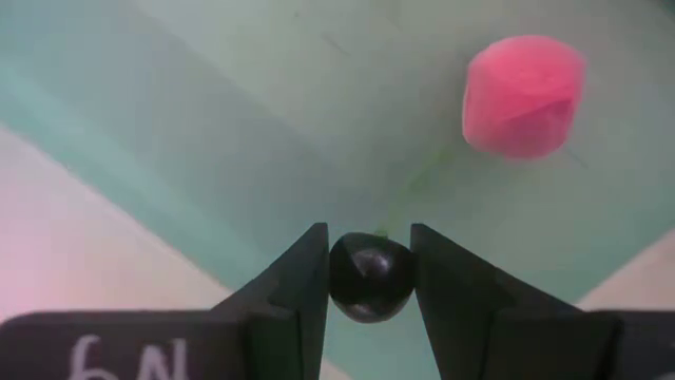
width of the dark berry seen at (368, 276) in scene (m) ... 0.024
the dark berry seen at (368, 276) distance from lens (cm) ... 9.2
